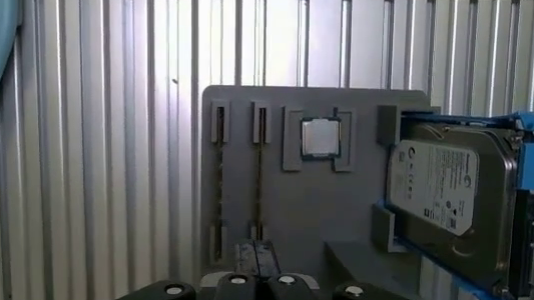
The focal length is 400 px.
At which pixel can you see a processor chip, and how far away, in inches? -> (321, 138), 13.8 inches
Find a hard drive. Give the pixel, then the depth in inches. -> (449, 189), 10.8 inches
At which pixel can you see any ram, and how far away, in inches? -> (260, 184), 14.2 inches
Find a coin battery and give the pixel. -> No coin battery in this image.
